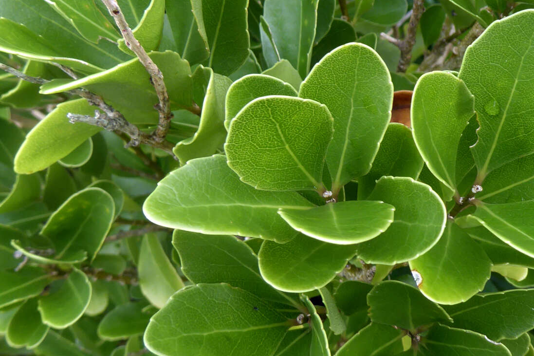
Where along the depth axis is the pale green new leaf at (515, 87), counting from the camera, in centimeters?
Depth: 27cm.

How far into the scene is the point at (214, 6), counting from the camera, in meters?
About 0.32m from the camera.

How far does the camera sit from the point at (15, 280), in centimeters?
Depth: 40cm.

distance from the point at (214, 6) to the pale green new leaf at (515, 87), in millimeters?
About 127mm, straight-line.

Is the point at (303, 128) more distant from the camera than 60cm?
no

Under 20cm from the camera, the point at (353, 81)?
no

